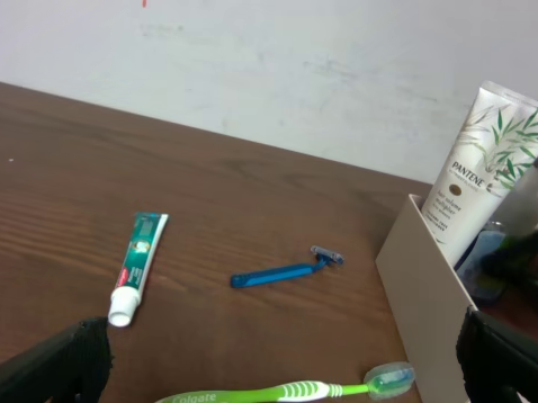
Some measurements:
If this picture were projected onto a screen, which side would the toothpaste tube at (140, 265) be on for the audience in front: right or left?
Answer: left
Which way should the camera turn, right or left, for the toothpaste tube at (140, 265) to still be visible after whatever is at the centre of the current view has left the frame?
Answer: left
